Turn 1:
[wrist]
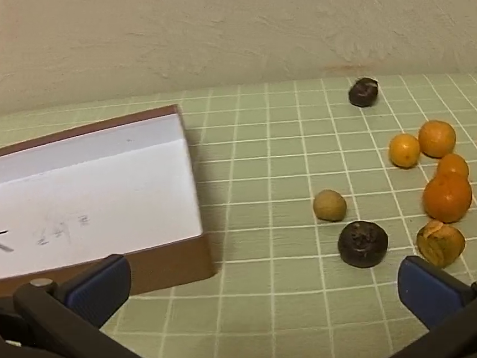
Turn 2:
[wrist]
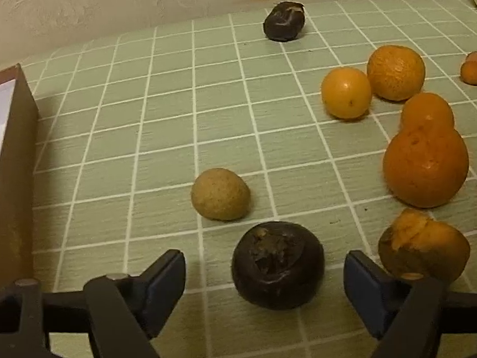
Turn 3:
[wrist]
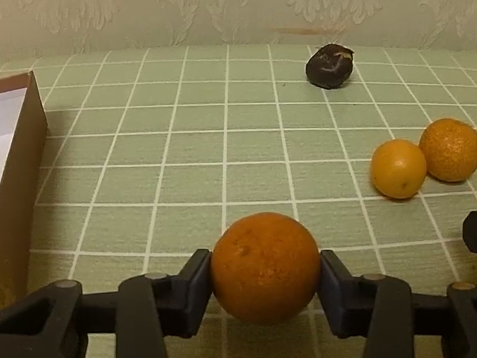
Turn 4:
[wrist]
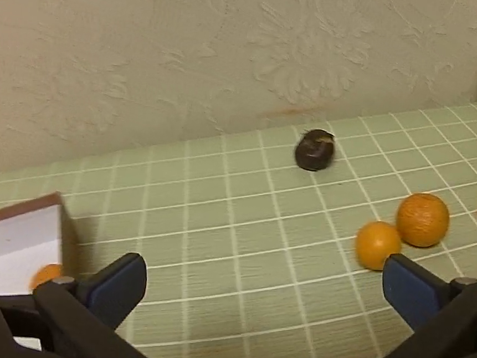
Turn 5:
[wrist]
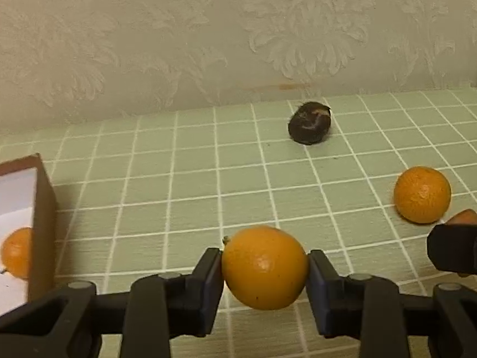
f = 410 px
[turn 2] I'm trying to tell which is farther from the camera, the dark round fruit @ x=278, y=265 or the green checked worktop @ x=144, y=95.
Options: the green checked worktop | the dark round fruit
the green checked worktop

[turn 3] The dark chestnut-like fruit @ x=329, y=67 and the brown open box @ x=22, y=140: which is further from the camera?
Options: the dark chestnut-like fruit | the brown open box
the dark chestnut-like fruit

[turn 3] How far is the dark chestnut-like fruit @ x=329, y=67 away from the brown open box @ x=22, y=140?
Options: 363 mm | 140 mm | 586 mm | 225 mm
225 mm

